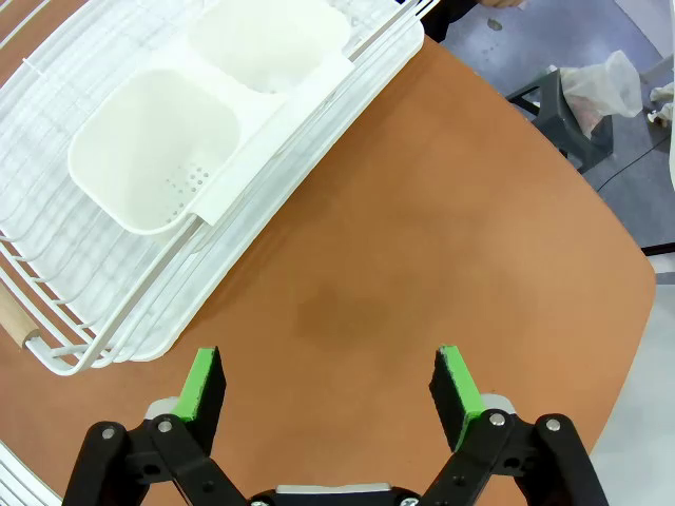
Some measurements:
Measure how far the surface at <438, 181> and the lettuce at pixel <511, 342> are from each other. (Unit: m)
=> no lettuce in view
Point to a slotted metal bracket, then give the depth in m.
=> can't see any slotted metal bracket
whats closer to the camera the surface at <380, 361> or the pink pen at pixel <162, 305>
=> not in frame
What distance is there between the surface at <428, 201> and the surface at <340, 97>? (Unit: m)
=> 0.117 metres
